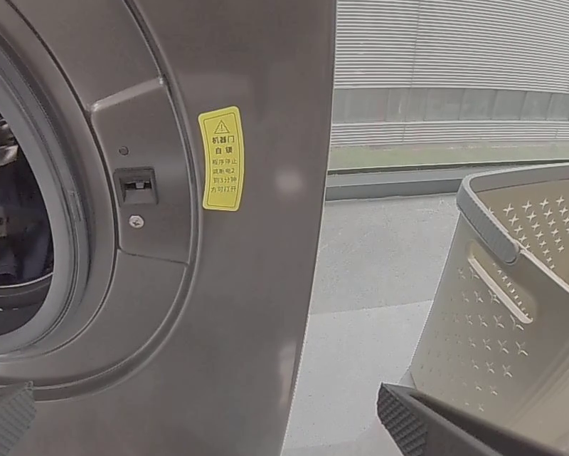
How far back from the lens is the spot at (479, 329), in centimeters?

About 43.2 centimeters.

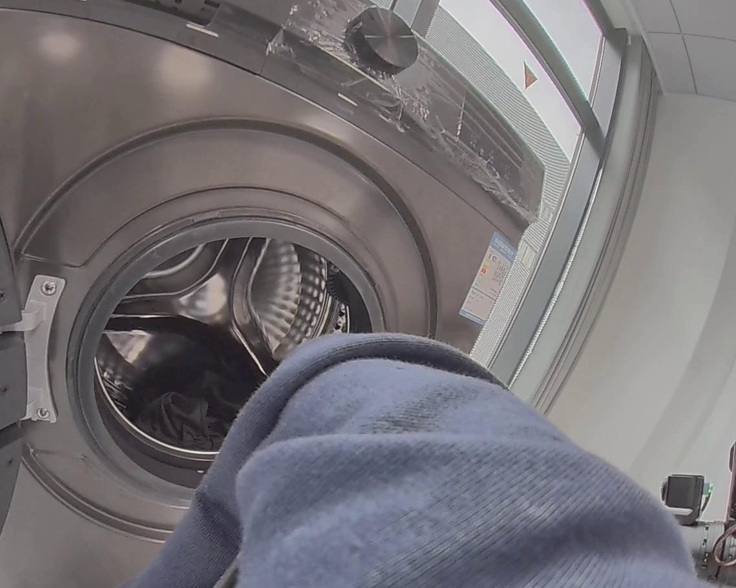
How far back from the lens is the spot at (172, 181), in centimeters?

About 21.5 centimeters.

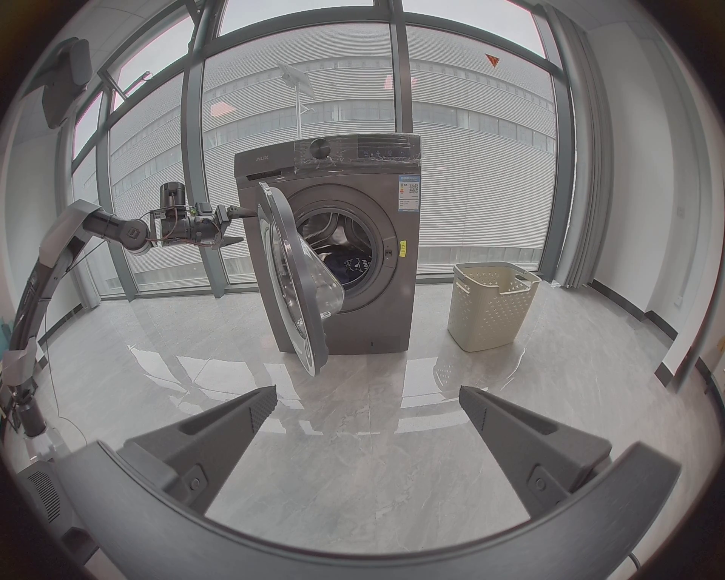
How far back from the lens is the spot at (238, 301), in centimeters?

About 134.0 centimeters.

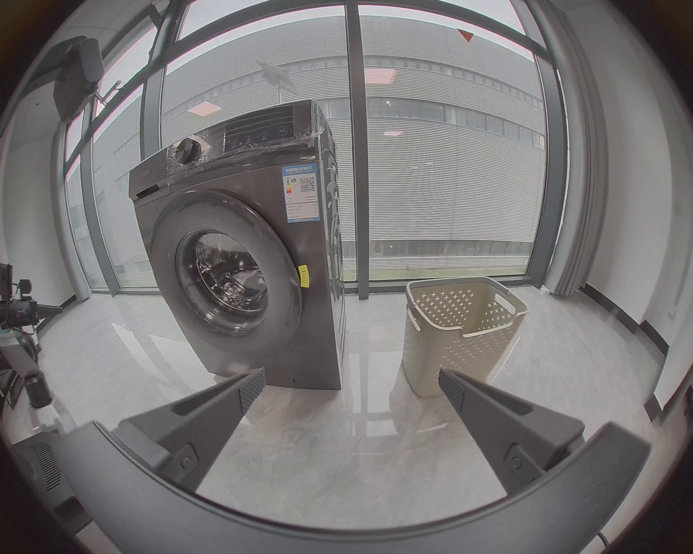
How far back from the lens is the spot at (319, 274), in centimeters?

About 41.0 centimeters.

